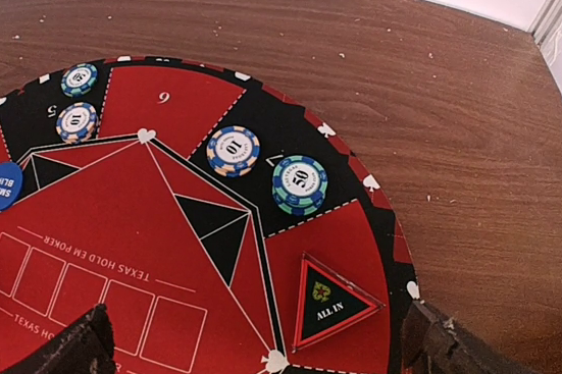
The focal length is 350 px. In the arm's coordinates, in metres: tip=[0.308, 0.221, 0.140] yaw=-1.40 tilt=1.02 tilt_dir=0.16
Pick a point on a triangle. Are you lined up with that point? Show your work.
Triangle: pixel (334, 304)
Spot straight below the gripper: (259, 344)
Offset right in the image ≈ 0.049 m
Offset up in the image ≈ 0.024 m
Image right, in the arm's axes = (cos(yaw), sin(yaw)) = (cos(-1.40), sin(-1.40)) = (0.170, -0.985)
Image up, in the arm's axes = (-sin(yaw), cos(yaw)) = (0.985, 0.170)
Move = offset right × image right + offset up × image up = 0.049 × (0.170, -0.985) + 0.024 × (0.985, 0.170) = (0.032, -0.044) m
Target = tip + move = (0.308, 0.221) + (0.032, -0.044) = (0.340, 0.177) m
Length of the move = √(0.032² + (-0.044)²) = 0.054 m
Lined up (within 0.02 m)? 0.054 ≥ 0.02, so no
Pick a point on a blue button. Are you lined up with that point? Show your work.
Blue button: pixel (2, 183)
Spot straight below the gripper: (259, 344)
Offset right in the image ≈ -0.226 m
Offset up in the image ≈ 0.108 m
Image right, in the arm's axes = (cos(yaw), sin(yaw)) = (cos(-1.40), sin(-1.40)) = (0.170, -0.985)
Image up, in the arm's axes = (-sin(yaw), cos(yaw)) = (0.985, 0.170)
Move = offset right × image right + offset up × image up = -0.226 × (0.170, -0.985) + 0.108 × (0.985, 0.170) = (0.068, 0.241) m
Target = tip + move = (0.308, 0.221) + (0.068, 0.241) = (0.376, 0.462) m
Length of the move = √(0.068² + 0.241²) = 0.250 m
Lined up (within 0.02 m)? 0.250 ≥ 0.02, so no
